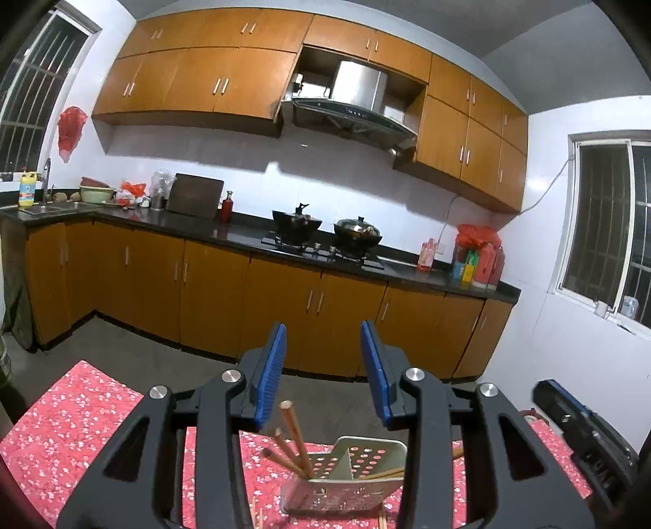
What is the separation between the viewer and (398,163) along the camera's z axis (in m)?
1.70

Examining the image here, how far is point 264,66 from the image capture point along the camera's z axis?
118.8 cm

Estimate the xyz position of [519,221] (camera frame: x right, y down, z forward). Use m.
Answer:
(1.645, -0.364, 1.629)

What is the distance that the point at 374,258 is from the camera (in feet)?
5.68

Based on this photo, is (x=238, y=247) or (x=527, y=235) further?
(x=527, y=235)

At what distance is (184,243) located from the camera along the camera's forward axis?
3.886ft

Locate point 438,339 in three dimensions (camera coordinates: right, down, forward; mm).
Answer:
(764, 508, 1511)

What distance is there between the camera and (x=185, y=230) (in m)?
1.21

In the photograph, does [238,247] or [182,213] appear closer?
[238,247]

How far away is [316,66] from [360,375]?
86.96 inches

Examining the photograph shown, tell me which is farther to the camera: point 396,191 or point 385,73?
point 396,191

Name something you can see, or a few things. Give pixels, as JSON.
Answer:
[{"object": "perforated metal holder", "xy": [346, 484]}, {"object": "pink floral tablecloth", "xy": [81, 427]}]

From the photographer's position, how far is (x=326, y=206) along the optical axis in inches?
70.81

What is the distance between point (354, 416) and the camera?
120.5 cm

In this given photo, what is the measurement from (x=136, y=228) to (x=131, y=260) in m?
0.20

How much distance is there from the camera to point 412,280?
4.573ft

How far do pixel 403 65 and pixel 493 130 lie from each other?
861mm

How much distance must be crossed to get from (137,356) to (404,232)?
206.6 cm
